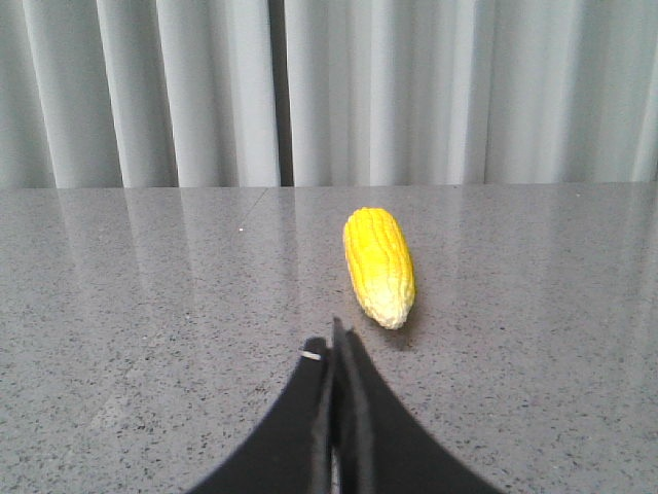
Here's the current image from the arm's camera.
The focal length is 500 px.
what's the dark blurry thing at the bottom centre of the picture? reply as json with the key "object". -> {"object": "gripper"}
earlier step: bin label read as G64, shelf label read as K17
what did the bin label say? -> G64
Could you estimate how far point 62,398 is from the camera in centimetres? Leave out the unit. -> 28.6
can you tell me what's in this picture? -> a yellow ear of corn lies on a speckled grey surface in front of a pale ridged backdrop, with a dark, blurry gripper at the bottom.
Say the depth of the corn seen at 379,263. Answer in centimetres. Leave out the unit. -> 35.4
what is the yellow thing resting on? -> a speckled grey surface
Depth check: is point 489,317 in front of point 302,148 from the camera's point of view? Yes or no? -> yes
